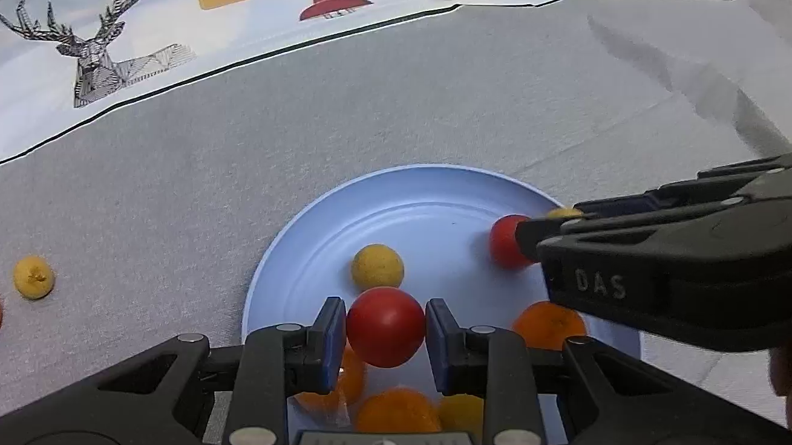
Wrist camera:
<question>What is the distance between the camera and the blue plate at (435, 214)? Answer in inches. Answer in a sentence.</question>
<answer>Seen from the camera, the blue plate at (435, 214) lies at a depth of 10.6 in.</answer>
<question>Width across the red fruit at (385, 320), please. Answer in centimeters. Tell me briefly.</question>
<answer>The red fruit at (385, 320) measures 2.8 cm across.</answer>
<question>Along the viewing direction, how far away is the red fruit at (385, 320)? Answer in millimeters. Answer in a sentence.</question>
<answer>The red fruit at (385, 320) lies at roughly 148 mm from the camera.</answer>
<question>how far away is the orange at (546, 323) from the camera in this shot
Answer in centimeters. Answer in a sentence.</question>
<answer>The orange at (546, 323) lies at roughly 19.9 cm from the camera.</answer>
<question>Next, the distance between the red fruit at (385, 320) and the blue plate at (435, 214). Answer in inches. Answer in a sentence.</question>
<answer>The distance of the red fruit at (385, 320) from the blue plate at (435, 214) is about 5.0 in.</answer>
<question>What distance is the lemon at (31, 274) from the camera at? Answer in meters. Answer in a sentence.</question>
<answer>From the lens, the lemon at (31, 274) is about 0.204 m away.</answer>
